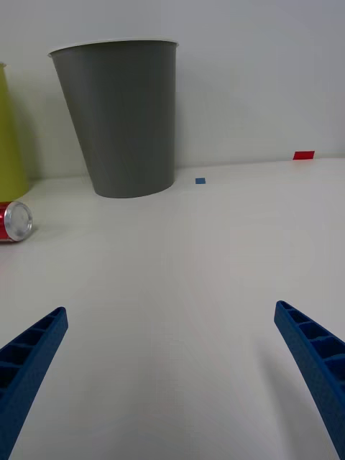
farther from viewpoint the can at pixel (14, 221) vs the gray bin at pixel (122, 111): The gray bin
the gray bin at pixel (122, 111) width (real): 16.7 cm
